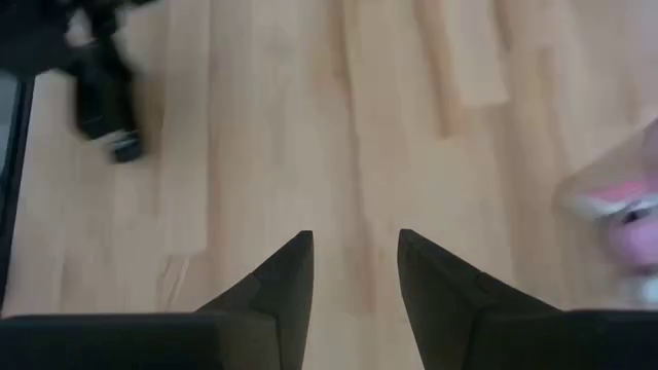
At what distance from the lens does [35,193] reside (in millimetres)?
324

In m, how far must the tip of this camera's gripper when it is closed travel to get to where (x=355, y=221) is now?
0.173

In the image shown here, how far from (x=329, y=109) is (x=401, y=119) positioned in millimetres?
65

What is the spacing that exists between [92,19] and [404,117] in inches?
10.65

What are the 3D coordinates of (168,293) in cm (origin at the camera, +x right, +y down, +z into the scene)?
(-13.7, 9.2, 28.8)

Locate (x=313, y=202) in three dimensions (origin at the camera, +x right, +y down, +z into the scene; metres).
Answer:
(-0.012, 0.013, 0.289)

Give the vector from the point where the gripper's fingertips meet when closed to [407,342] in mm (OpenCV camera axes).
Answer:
(52, 101, 147)

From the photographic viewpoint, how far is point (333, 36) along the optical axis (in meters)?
0.322

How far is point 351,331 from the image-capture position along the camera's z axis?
0.263 m

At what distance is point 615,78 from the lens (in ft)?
0.922

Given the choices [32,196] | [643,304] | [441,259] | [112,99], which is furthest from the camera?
[32,196]

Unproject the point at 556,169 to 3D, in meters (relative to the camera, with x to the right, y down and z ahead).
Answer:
(0.188, -0.015, 0.270)

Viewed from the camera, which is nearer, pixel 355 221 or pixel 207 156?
pixel 355 221

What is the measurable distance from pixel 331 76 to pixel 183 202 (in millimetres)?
180

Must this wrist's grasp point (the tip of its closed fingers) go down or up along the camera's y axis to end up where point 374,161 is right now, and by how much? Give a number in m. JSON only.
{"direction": "up", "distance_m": 0.041}

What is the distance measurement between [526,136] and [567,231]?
8.3 cm

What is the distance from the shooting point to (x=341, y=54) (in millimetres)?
316

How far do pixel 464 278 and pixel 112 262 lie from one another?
322mm

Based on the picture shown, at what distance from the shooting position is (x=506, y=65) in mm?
295

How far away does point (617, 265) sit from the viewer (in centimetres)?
25.0

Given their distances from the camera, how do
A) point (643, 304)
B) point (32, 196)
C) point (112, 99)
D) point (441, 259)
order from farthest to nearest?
point (32, 196) > point (112, 99) > point (643, 304) > point (441, 259)

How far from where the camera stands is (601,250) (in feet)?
0.831

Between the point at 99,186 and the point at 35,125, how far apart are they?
4.22 inches

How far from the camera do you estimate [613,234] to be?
0.835ft

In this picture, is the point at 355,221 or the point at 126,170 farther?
the point at 126,170

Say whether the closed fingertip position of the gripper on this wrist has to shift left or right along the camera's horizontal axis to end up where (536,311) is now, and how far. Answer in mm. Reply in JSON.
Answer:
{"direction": "right", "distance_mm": 26}

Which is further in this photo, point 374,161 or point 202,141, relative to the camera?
point 202,141
